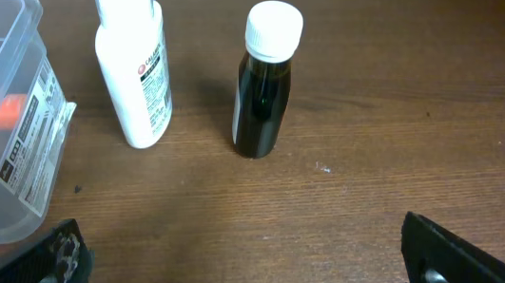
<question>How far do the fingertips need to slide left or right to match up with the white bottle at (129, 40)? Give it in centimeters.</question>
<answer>5.5 cm to the left</answer>
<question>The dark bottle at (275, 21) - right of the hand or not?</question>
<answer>yes</answer>
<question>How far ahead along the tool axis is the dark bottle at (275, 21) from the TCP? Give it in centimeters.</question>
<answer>10.0 cm</answer>
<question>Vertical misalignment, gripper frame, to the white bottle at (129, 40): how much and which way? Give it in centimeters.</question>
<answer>4.3 cm up</answer>
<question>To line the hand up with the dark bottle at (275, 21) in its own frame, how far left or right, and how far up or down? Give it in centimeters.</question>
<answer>2.4 cm to the right; 5.2 cm up</answer>
